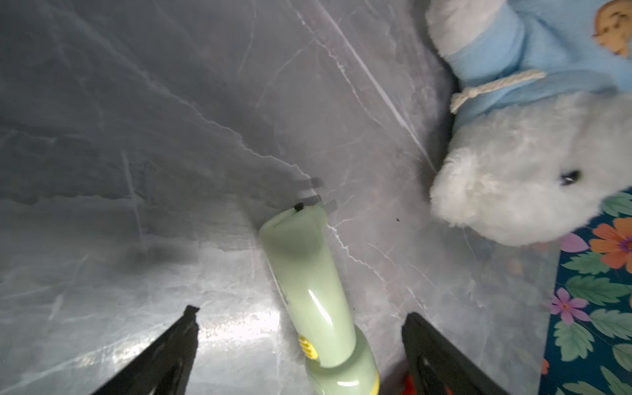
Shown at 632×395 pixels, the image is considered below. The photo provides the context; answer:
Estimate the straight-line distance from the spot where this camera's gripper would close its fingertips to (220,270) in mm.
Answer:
61

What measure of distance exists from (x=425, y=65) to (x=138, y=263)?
0.25 m

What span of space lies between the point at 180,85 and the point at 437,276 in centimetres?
26.5

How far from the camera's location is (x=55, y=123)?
0.304 ft

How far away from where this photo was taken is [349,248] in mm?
172

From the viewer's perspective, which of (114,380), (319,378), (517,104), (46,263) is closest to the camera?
(114,380)

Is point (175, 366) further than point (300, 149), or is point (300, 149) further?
point (300, 149)

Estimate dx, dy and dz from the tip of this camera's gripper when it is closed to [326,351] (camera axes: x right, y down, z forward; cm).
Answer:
(1.2, 3.2, 3.2)

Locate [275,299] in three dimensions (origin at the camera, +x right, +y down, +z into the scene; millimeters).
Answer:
(-20, 62, 147)

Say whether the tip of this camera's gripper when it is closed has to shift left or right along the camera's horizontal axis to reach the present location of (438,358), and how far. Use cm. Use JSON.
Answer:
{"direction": "right", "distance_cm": 4.3}

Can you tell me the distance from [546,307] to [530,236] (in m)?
0.37

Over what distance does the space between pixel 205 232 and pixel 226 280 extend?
0.03 meters

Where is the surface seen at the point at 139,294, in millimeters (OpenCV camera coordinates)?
(-84, 45, 112)

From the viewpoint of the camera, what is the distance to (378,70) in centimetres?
17.0

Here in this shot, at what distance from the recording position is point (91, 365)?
0.344ft

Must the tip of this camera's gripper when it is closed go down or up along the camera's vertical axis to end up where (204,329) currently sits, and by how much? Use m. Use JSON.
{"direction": "down", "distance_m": 0.020}

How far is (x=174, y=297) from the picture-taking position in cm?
11.9

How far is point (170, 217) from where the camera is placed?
11.5 cm

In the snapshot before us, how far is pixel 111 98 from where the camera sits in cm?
10.0

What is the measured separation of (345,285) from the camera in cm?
17.3

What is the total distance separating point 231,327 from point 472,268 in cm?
27.4

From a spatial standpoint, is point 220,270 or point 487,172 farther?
point 487,172

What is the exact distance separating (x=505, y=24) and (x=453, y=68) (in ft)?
0.12

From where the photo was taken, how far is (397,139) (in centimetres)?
18.5

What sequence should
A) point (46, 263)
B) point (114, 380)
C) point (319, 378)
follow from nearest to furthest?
1. point (114, 380)
2. point (46, 263)
3. point (319, 378)

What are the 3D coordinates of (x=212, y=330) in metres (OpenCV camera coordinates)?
(-0.054, 0.072, 0.130)

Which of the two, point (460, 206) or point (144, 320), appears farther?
point (460, 206)
